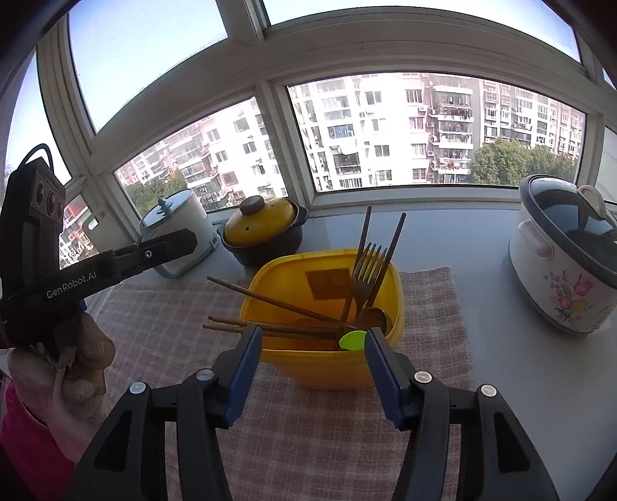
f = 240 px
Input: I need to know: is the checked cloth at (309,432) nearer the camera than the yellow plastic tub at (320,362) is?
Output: nope
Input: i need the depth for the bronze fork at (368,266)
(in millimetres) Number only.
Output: 225
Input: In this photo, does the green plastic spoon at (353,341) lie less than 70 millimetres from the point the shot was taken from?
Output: nope
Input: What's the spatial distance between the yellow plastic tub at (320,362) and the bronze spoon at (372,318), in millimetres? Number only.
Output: 63
